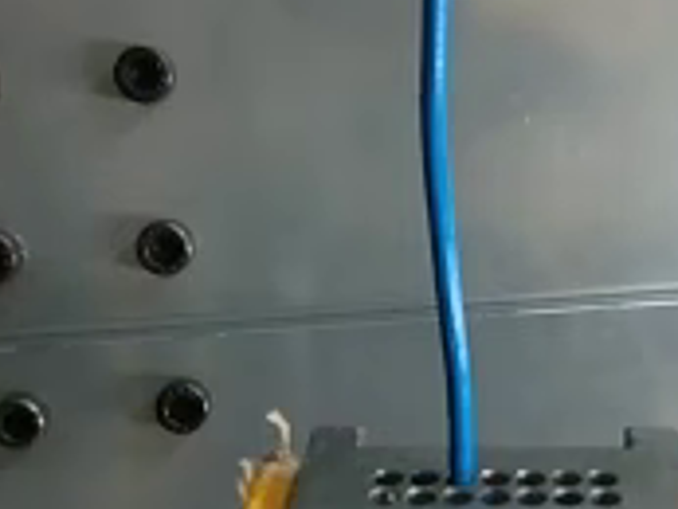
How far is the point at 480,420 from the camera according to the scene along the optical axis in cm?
22.3

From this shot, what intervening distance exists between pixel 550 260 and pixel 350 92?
4.8 cm

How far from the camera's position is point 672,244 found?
216mm

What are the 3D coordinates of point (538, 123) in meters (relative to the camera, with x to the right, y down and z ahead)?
(0.036, -0.024, 0.214)

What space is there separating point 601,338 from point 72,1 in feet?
0.368

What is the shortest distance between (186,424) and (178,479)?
12 mm

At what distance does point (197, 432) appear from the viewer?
22.6cm

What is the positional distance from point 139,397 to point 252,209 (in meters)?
0.042

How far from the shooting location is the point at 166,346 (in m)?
0.224

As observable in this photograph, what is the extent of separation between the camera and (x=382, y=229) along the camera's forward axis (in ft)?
0.717

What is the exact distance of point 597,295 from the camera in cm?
21.8

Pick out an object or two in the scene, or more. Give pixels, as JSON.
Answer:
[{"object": "thin blue cable", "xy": [444, 138]}]

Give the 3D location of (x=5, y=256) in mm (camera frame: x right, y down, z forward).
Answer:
(-59, 1, 220)

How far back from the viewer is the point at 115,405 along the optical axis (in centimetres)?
22.6

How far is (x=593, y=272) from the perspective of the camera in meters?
0.218
